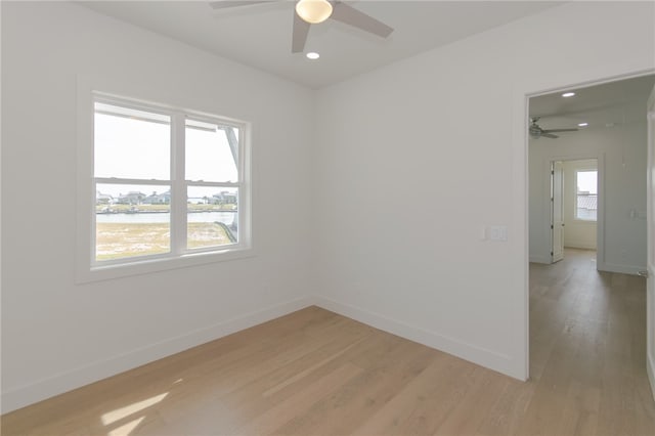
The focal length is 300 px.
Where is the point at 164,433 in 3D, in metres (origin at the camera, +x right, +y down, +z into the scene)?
(-1.04, 1.37, 1.92)

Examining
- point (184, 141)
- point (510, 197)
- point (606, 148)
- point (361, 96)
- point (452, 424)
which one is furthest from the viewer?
point (606, 148)

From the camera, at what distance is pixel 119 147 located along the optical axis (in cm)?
272

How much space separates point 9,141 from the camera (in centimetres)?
210

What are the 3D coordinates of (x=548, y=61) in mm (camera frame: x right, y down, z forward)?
(1741, -1232, 2383)

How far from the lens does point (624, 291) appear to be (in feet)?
15.9

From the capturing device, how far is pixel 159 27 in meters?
2.68

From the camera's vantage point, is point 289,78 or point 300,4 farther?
point 289,78

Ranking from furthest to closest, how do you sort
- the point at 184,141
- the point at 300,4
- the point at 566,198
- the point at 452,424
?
the point at 566,198 → the point at 184,141 → the point at 452,424 → the point at 300,4

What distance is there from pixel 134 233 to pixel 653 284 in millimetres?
4350

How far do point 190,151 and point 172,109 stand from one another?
17.4 inches

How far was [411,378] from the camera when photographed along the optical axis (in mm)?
2541

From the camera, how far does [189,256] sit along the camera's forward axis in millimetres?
3072

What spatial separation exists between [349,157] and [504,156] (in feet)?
5.80

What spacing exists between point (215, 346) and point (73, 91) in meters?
2.56

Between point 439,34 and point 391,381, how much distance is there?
10.1 feet

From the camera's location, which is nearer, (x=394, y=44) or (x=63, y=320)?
(x=63, y=320)

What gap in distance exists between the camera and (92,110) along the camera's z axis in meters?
2.47

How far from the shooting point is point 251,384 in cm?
244

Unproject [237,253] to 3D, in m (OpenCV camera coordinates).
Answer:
(-1.02, 0.40, 3.45)

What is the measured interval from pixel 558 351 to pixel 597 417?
99cm

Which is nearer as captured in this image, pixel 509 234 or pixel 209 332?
pixel 509 234

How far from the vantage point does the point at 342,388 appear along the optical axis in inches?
94.6
